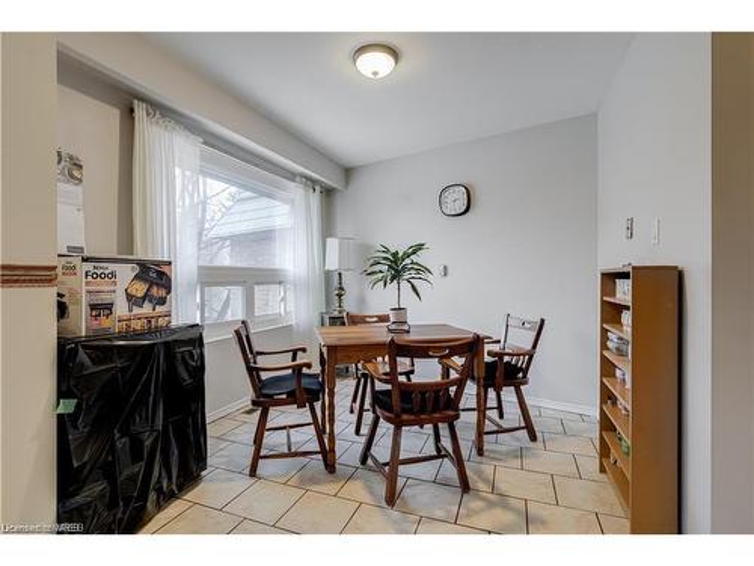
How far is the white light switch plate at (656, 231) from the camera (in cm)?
166.8
